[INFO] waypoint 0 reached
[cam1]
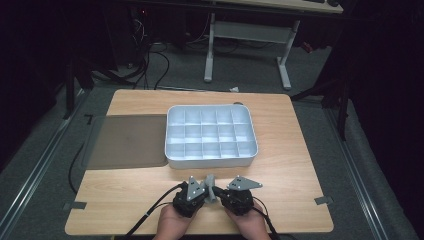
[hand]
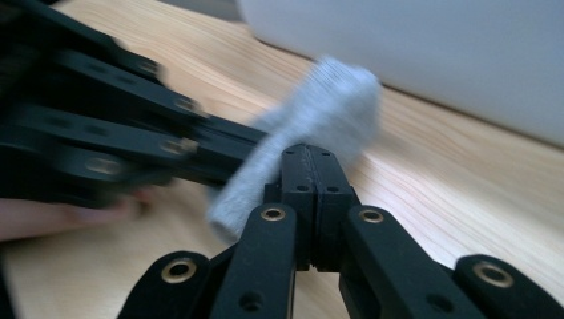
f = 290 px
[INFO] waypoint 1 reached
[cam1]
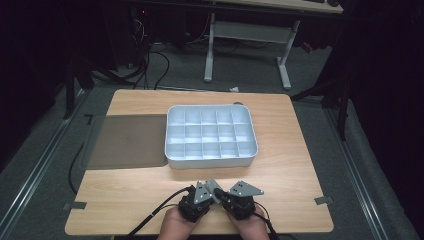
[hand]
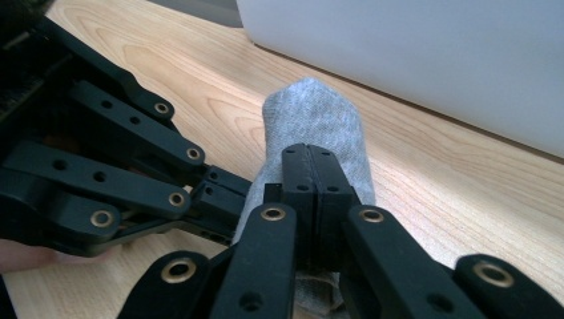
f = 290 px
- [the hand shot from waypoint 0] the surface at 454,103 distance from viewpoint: 14.8 centimeters.
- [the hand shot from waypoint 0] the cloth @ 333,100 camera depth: 9.5 centimeters.
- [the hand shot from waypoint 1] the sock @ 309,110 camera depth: 9.8 centimeters.
